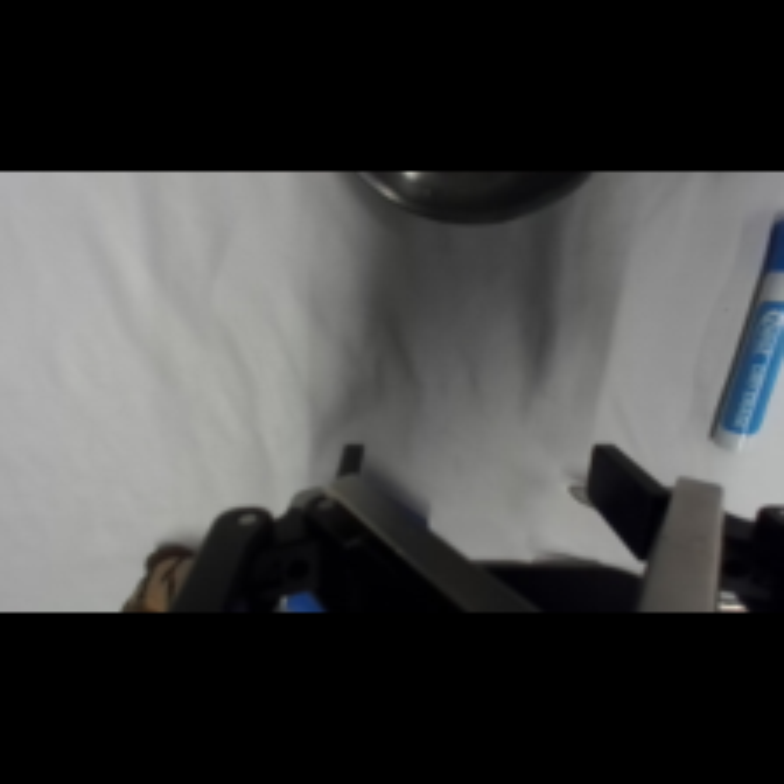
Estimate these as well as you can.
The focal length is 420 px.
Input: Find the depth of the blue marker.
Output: The blue marker sits about 230 millimeters away.
